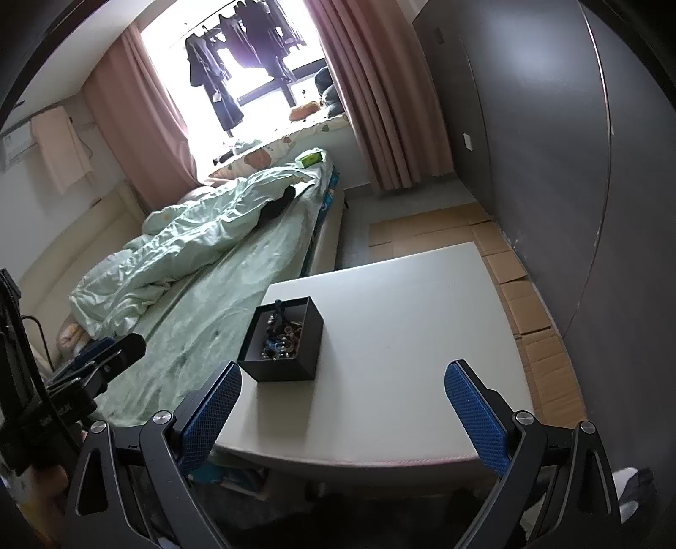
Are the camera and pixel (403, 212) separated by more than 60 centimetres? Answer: yes
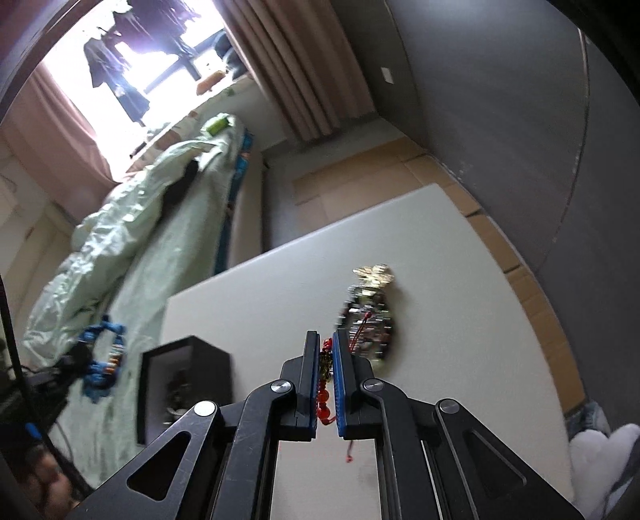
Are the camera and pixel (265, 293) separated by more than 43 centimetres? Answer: no
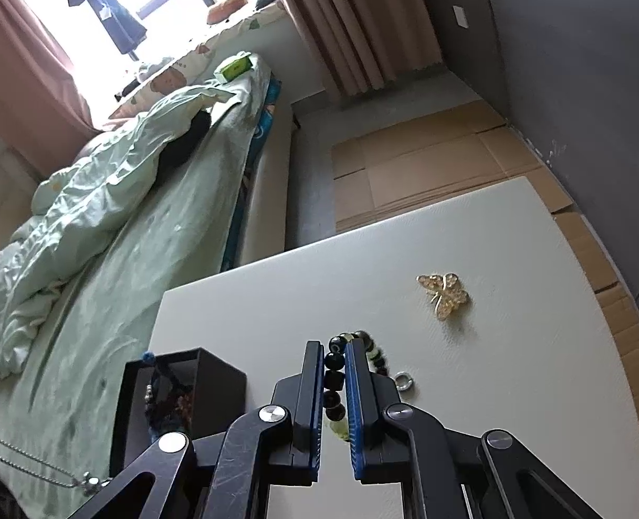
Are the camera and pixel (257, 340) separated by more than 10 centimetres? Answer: yes
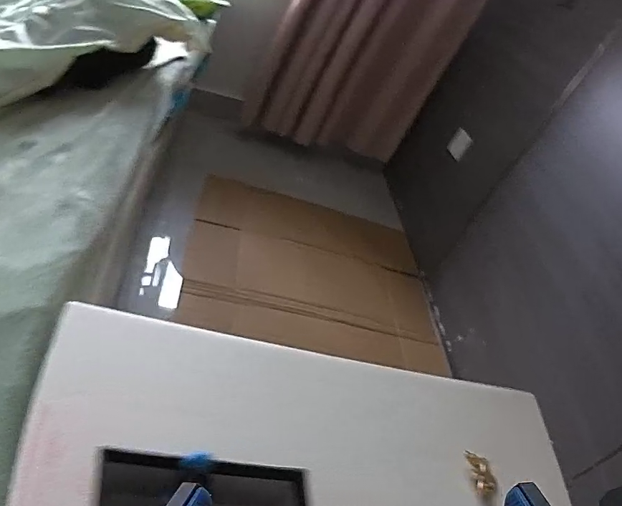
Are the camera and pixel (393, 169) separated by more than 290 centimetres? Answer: no
